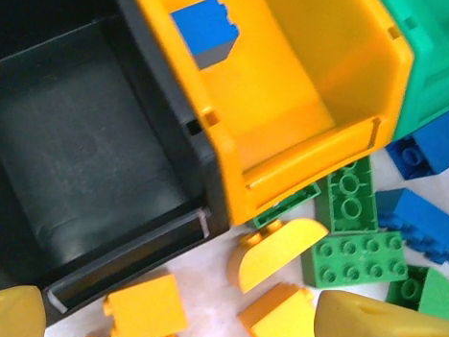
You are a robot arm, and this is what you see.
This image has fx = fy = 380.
Assuming the yellow brick seen at x=277, y=320 stays put, should the green brick seen at x=371, y=257 be carried down or up in the picture to reach it? -> Down
Is the blue brick seen at x=431, y=231 out of reach for the gripper fingertips if they can only go 30 cm in a straight line? (Y/N) -> N
If the camera stays put, does the green brick seen at x=371, y=257 need to go right or left to end up horizontally centred? -> Left
Compared to the yellow brick seen at x=277, y=320, is the green brick seen at x=371, y=257 more to the left or to the right in this photo? -> Right
